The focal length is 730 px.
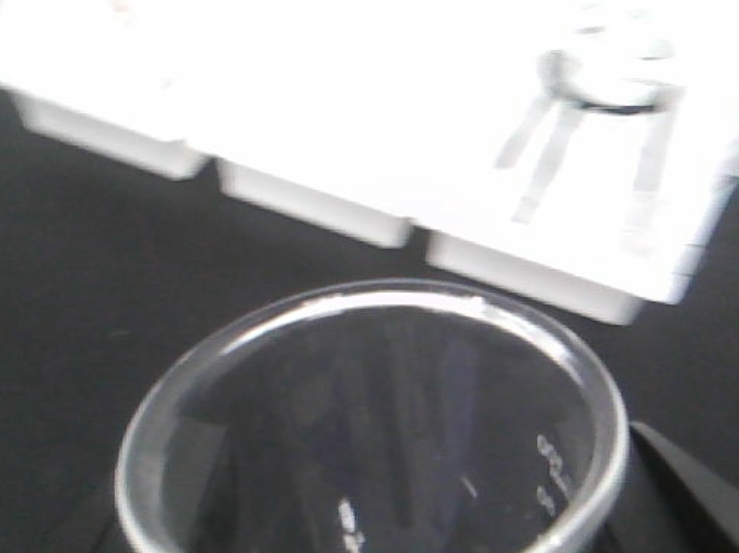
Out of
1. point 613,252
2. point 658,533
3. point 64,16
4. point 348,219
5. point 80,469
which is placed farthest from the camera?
point 64,16

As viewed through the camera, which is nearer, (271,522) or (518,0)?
(271,522)

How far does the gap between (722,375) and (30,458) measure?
1.326 feet

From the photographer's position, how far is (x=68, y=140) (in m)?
0.55

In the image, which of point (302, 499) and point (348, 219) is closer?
point (302, 499)

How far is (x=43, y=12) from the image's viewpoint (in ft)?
1.69

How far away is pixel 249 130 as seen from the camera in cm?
47.6

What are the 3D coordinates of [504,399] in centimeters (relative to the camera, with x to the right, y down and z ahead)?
(2.2, 2.0, 11.7)

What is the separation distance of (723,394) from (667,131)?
0.576 feet

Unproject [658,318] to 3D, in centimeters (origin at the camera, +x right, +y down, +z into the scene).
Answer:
(19.5, 2.8, 48.6)

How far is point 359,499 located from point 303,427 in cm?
1.8

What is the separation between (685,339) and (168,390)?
440 mm

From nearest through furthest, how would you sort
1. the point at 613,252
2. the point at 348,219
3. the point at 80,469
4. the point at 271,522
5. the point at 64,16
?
the point at 271,522
the point at 80,469
the point at 613,252
the point at 348,219
the point at 64,16

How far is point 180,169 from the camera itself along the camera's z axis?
0.52 m

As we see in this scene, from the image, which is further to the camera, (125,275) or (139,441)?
(125,275)

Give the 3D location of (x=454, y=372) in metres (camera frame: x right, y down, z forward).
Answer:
(0.014, 0.016, 0.122)

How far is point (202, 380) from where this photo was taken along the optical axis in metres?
0.11

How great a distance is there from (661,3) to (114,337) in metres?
0.44

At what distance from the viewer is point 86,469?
37.2cm

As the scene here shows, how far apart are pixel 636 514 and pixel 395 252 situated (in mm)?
411

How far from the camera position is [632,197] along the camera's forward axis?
0.47m

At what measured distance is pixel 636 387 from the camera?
0.44 m

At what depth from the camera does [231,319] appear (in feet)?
1.45
